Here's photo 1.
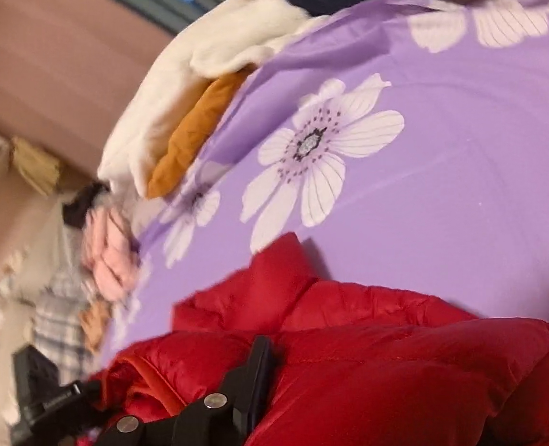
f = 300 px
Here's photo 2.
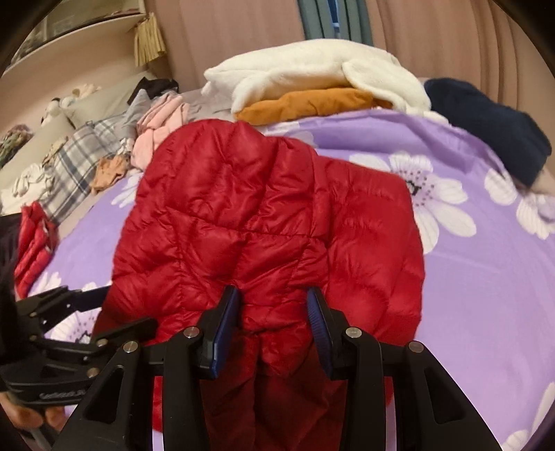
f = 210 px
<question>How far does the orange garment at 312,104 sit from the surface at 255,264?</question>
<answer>around 15.0 inches</answer>
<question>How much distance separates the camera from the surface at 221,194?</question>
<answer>around 5.2 inches</answer>
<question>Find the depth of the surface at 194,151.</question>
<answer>around 5.5 inches</answer>
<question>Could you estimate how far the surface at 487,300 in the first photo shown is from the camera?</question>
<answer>around 5.3 inches</answer>
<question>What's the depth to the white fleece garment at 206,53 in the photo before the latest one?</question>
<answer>around 18.2 inches</answer>
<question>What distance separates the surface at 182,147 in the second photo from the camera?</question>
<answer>around 5.8 inches</answer>
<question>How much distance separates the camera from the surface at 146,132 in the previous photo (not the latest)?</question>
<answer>around 21.2 inches</answer>
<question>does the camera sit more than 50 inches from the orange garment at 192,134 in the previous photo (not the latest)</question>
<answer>no</answer>
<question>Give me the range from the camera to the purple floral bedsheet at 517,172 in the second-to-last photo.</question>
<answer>around 6.0 inches</answer>
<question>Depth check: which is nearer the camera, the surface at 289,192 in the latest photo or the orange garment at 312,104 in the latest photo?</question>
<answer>the surface at 289,192 in the latest photo</answer>
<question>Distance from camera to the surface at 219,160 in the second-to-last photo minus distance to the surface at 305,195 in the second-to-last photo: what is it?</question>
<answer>around 6.6 inches</answer>
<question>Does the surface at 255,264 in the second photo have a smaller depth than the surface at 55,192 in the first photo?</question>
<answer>yes</answer>
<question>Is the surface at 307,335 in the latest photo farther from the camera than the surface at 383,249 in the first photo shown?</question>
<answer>no</answer>
